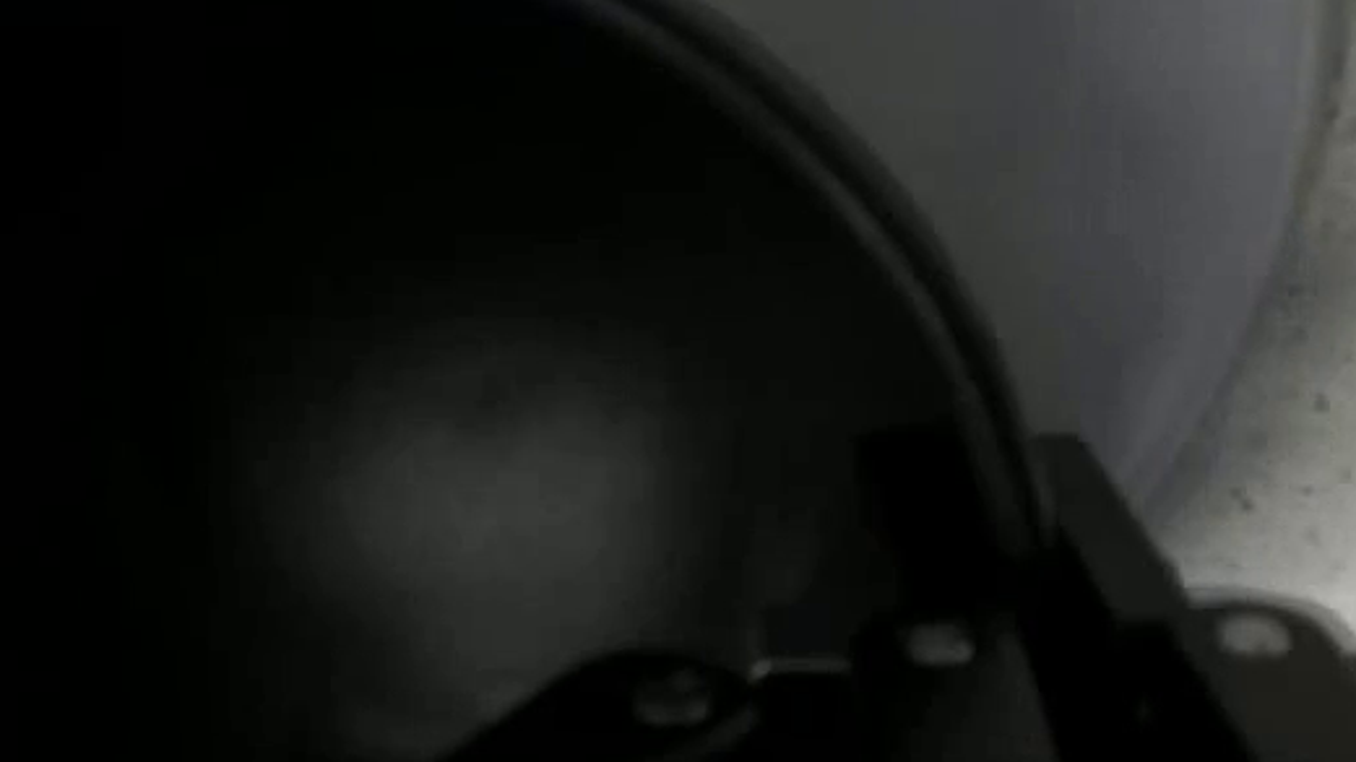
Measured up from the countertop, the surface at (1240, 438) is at 0.0cm.
